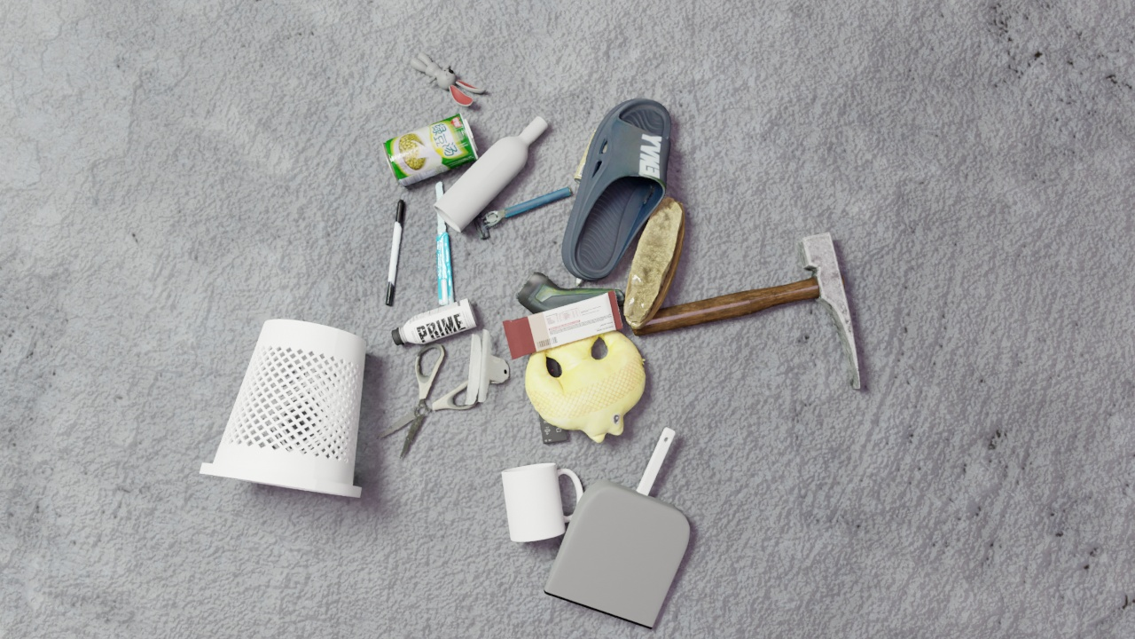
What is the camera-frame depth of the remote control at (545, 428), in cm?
112.8
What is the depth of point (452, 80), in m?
1.142
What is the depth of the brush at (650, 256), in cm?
111.7
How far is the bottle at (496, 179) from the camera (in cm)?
113.2
